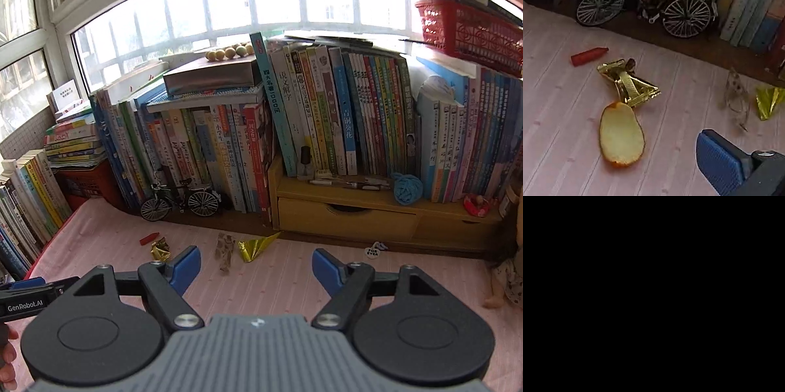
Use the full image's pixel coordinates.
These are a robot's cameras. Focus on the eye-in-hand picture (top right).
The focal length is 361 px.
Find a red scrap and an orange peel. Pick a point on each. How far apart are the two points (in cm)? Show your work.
Red scrap: pixel (590, 55), depth ≈ 40.3 cm
Orange peel: pixel (621, 135), depth ≈ 32.8 cm
Gap in the image plane ≈ 7.9 cm
Depth gap = 40.3 - 32.8 = 7.5 cm
Total distance = sqrt(gap in the image plane^2 + depth gap^2) = sqrt(7.9^2 + 7.5^2) = 10.9 cm
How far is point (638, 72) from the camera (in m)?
0.404
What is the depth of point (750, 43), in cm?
47.0
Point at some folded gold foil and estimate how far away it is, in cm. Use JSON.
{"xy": [774, 99], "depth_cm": 39.2}
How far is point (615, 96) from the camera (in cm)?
37.4
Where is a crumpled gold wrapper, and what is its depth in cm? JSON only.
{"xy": [630, 81], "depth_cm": 36.2}
